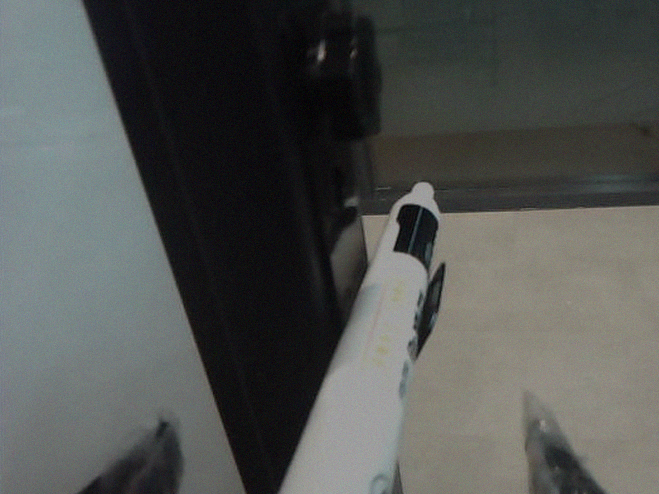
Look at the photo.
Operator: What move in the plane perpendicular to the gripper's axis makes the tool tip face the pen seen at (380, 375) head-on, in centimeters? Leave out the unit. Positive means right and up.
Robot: [0.5, 0.8]
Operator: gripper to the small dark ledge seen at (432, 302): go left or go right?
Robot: right
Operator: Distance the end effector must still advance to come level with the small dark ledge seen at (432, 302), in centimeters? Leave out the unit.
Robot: 3.3
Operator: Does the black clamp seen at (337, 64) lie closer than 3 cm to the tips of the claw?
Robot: Nope.
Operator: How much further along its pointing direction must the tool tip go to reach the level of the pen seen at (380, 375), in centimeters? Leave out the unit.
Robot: 0.5
